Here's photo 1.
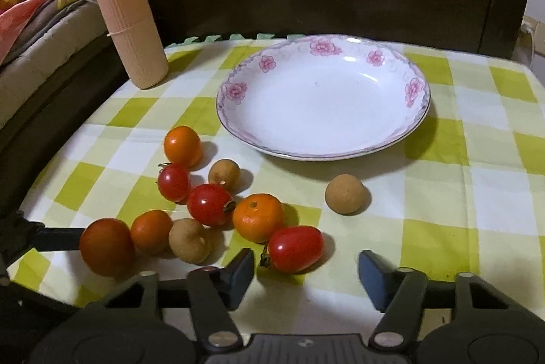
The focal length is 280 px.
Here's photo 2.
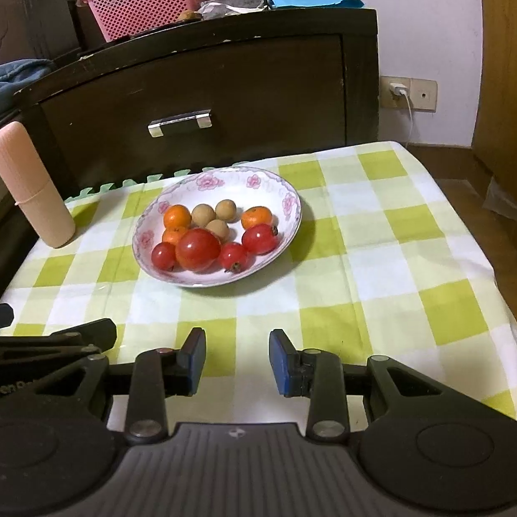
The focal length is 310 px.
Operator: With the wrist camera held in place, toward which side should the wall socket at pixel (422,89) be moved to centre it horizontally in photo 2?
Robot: left
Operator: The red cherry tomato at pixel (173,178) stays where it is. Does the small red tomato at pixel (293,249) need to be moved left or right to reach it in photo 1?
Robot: left
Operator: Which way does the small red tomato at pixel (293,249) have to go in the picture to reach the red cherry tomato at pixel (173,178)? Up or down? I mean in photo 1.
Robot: up
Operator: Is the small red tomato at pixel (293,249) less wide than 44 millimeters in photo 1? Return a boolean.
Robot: true
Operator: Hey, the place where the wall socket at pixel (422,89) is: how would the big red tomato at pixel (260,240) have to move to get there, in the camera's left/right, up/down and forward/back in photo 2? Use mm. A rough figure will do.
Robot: right: 472 millimeters, up: 441 millimeters, forward: 335 millimeters
